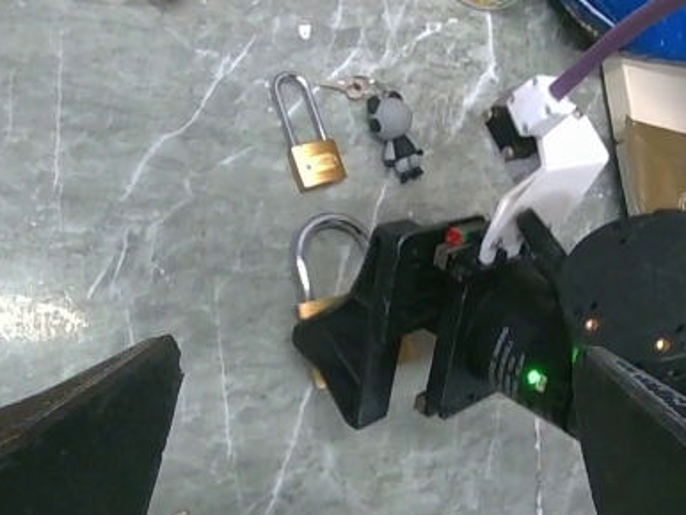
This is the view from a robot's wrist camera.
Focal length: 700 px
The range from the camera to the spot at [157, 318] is 0.38 metres.
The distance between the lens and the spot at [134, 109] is 0.40 metres.
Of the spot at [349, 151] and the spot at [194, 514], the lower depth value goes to the spot at [194, 514].
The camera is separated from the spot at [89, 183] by 0.38 metres.
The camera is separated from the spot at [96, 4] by 0.40 metres.
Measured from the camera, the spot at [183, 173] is 0.40 metres away.
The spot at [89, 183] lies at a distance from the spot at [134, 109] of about 0.05 metres.
